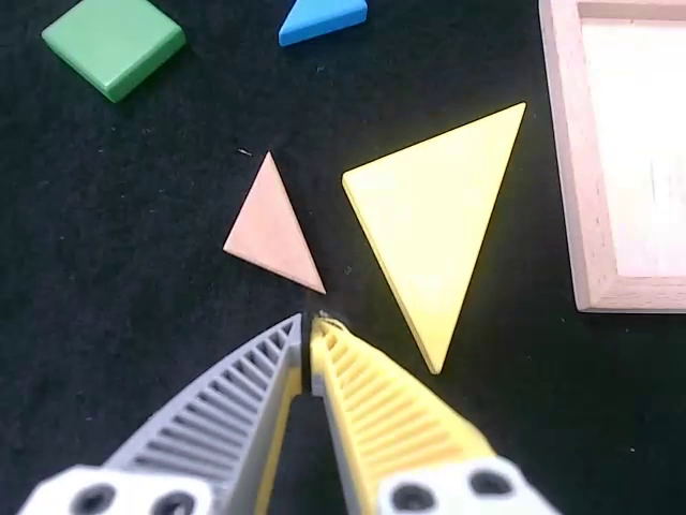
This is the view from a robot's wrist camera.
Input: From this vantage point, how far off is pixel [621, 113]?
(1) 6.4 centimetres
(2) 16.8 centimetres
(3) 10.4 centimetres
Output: (2) 16.8 centimetres
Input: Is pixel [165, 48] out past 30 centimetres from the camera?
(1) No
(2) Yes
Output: (1) No
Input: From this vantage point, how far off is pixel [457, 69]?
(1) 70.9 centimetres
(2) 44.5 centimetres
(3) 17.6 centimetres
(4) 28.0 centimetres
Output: (3) 17.6 centimetres
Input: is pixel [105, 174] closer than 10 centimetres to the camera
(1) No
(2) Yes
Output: (1) No
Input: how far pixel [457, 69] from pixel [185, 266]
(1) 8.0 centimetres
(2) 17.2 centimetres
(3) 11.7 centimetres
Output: (3) 11.7 centimetres
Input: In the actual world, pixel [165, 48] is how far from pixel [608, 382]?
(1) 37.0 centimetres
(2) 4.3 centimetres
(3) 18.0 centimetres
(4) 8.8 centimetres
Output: (3) 18.0 centimetres
